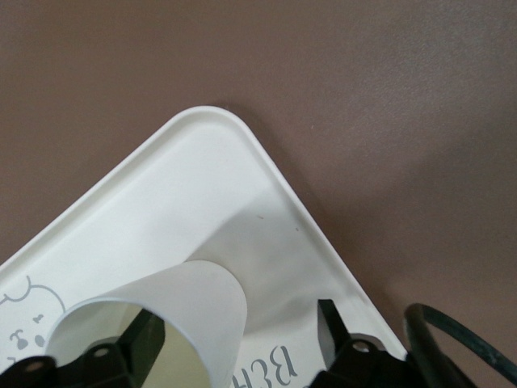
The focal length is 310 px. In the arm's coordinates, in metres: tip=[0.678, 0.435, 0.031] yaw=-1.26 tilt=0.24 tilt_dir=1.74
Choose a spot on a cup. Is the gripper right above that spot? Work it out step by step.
Cup: pixel (174, 311)
Where the gripper would land: (239, 309)
Error right in the picture ≈ -0.013 m
Error up in the picture ≈ 0.017 m
Picture right, in the arm's axes = (cos(yaw), sin(yaw)) = (cos(-1.26), sin(-1.26)) = (0.306, -0.952)
Picture up, in the arm's axes = (-sin(yaw), cos(yaw)) = (0.952, 0.306)
Move = error right * picture right + error up * picture up = -0.013 * (0.306, -0.952) + 0.017 * (0.952, 0.306) = (0.012, 0.018) m
Target = tip + move = (0.678, 0.435) + (0.012, 0.018) = (0.690, 0.453) m
Length of the move = sqrt(0.012^2 + 0.018^2) = 0.022 m
Lined up (within 0.02 m)? 0.022 >= 0.02, so no
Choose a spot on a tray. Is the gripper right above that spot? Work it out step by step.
Tray: pixel (187, 187)
Where the gripper would land: (239, 309)
Error right in the picture ≈ -0.041 m
Error up in the picture ≈ 0.062 m
Picture right, in the arm's axes = (cos(yaw), sin(yaw)) = (cos(-1.26), sin(-1.26)) = (0.306, -0.952)
Picture up, in the arm's axes = (-sin(yaw), cos(yaw)) = (0.952, 0.306)
Move = error right * picture right + error up * picture up = -0.041 * (0.306, -0.952) + 0.062 * (0.952, 0.306) = (0.046, 0.058) m
Target = tip + move = (0.678, 0.435) + (0.046, 0.058) = (0.724, 0.493) m
Length of the move = sqrt(0.046^2 + 0.058^2) = 0.074 m
Lined up (within 0.02 m)? 0.074 >= 0.02, so no
